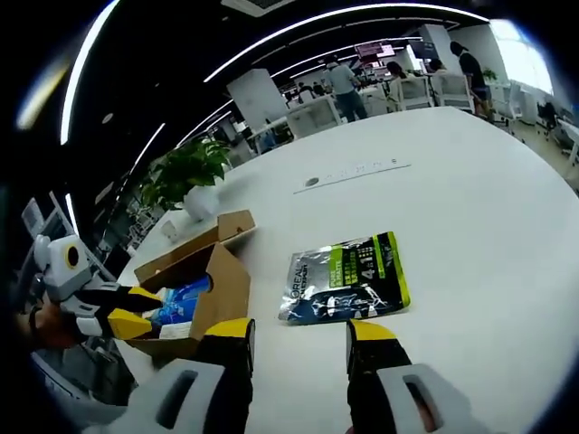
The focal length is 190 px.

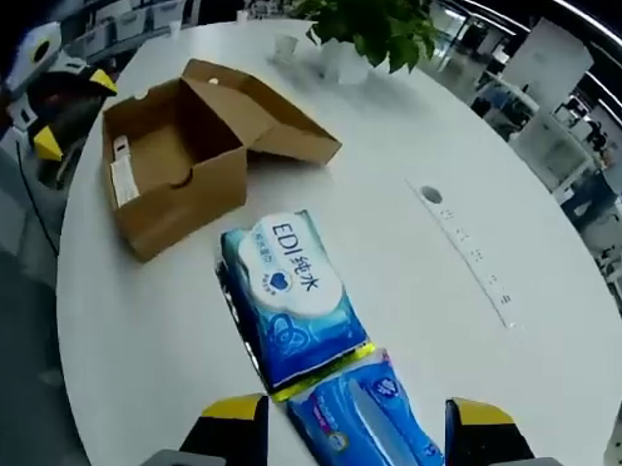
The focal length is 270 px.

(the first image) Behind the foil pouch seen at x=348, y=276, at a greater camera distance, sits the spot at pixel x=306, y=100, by 161.2 in.
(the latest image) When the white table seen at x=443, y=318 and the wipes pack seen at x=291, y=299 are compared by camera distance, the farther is the white table.
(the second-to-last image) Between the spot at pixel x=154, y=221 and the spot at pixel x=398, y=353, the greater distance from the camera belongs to the spot at pixel x=154, y=221.
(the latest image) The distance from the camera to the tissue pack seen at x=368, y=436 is 5.9 in.
